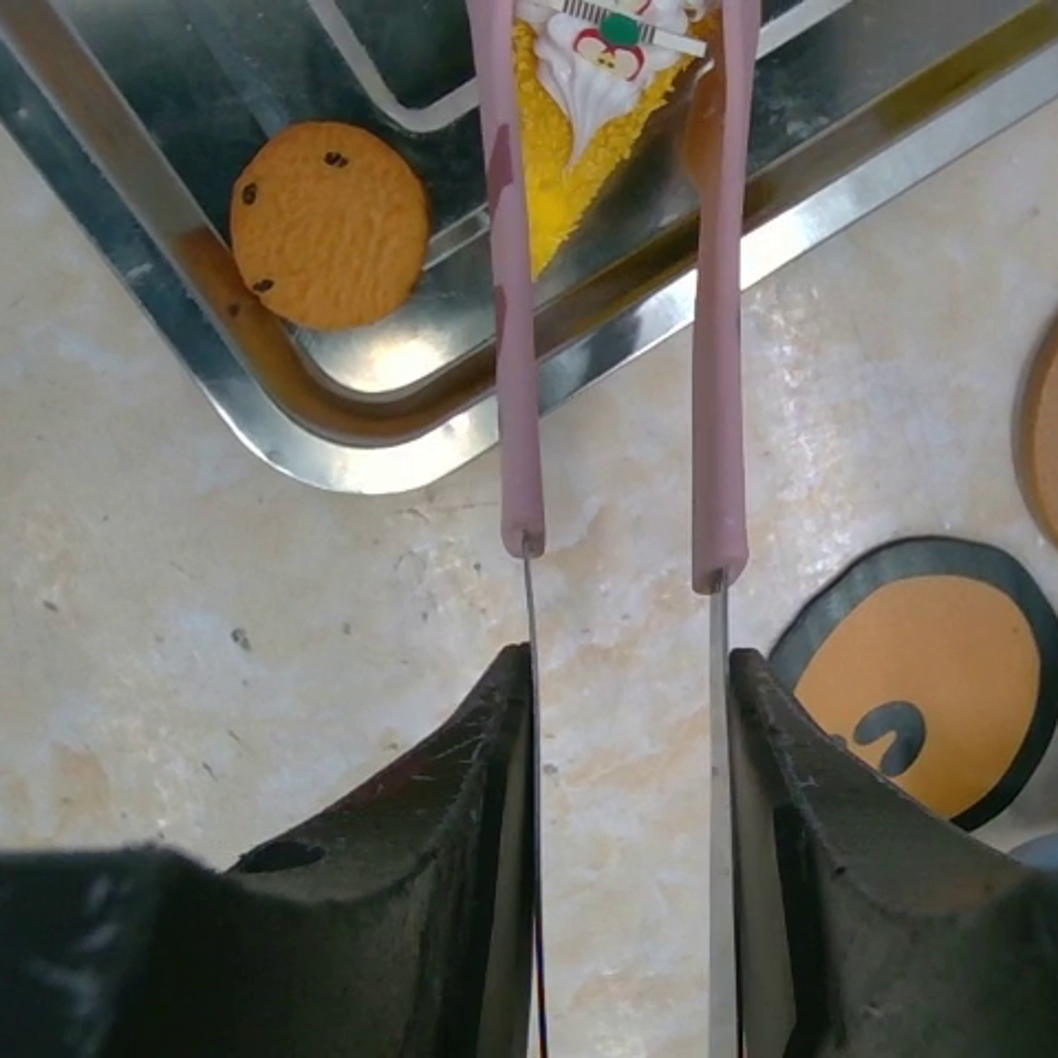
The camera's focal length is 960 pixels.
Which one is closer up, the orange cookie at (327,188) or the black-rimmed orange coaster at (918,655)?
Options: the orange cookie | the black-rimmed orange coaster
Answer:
the orange cookie
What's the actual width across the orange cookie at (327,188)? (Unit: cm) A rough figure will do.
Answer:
4 centimetres
